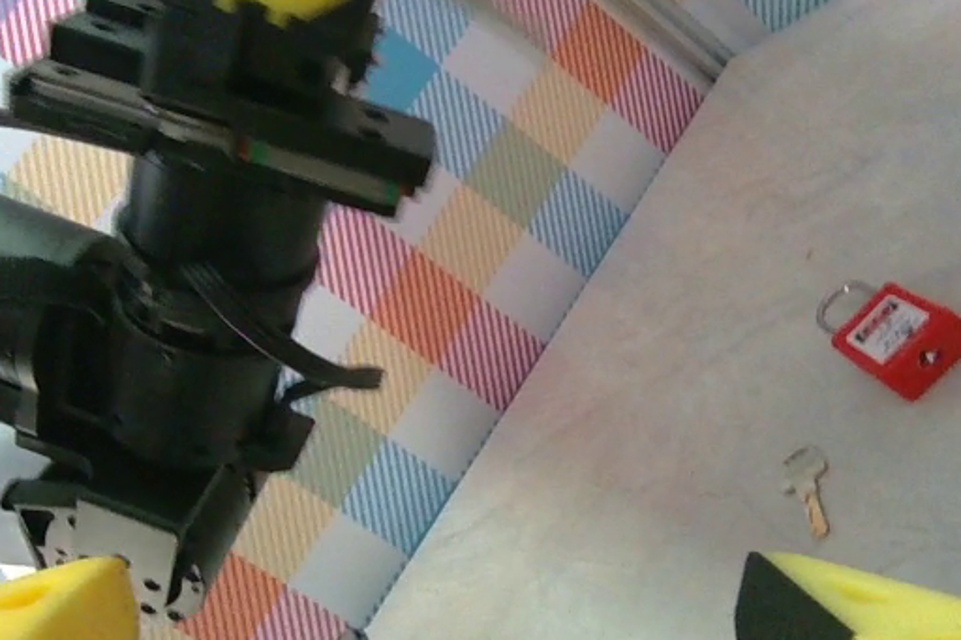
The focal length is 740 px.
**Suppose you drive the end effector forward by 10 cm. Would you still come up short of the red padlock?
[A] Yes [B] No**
A

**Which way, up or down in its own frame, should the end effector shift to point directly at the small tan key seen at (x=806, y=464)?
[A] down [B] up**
A

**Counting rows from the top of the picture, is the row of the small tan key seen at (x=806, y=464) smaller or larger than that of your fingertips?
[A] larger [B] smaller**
B

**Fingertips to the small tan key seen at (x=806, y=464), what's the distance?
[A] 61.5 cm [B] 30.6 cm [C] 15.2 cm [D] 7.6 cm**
B

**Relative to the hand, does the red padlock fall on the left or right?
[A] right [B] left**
A

